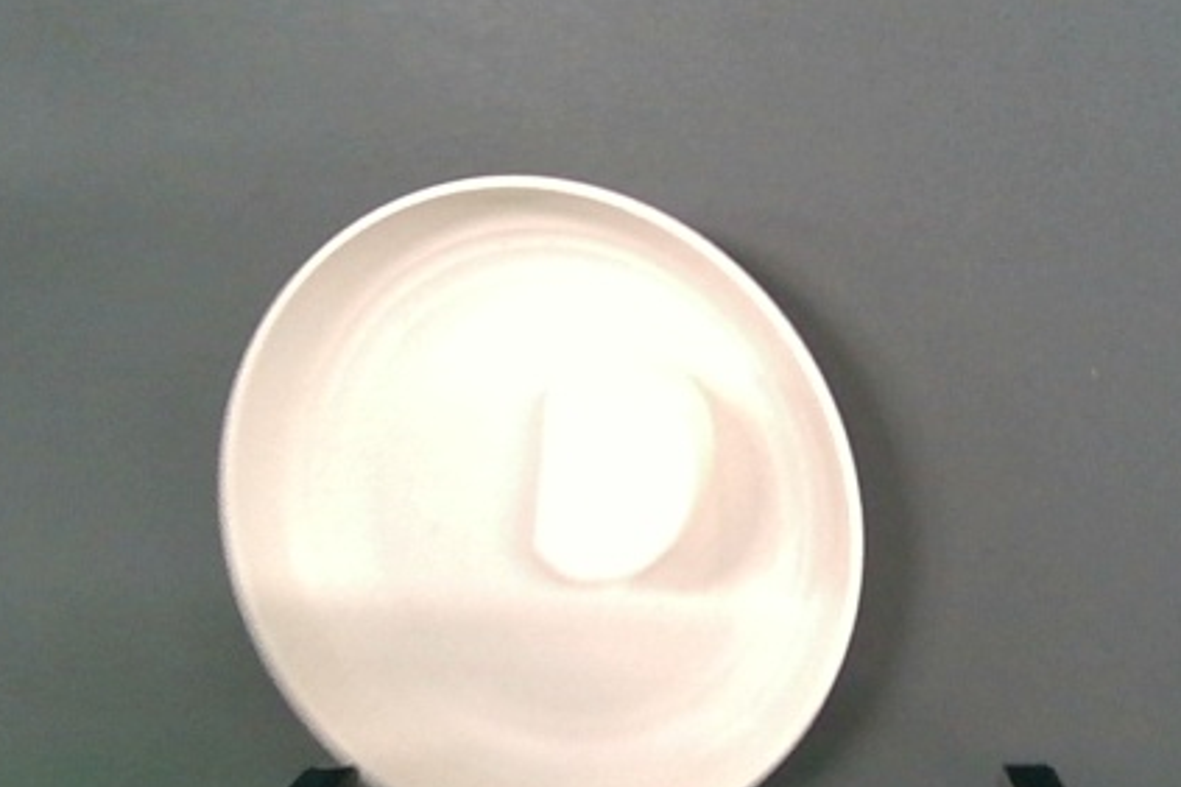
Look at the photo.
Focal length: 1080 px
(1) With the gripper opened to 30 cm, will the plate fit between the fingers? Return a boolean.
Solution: True
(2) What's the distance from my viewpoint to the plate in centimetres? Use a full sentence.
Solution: In this image, the depth of the plate is roughly 28.8 cm.
